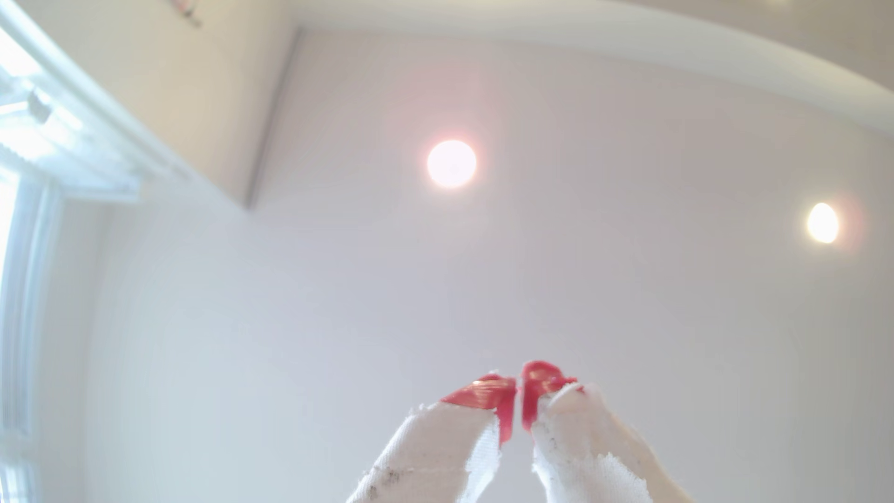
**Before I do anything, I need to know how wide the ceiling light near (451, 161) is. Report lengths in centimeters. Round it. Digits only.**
7

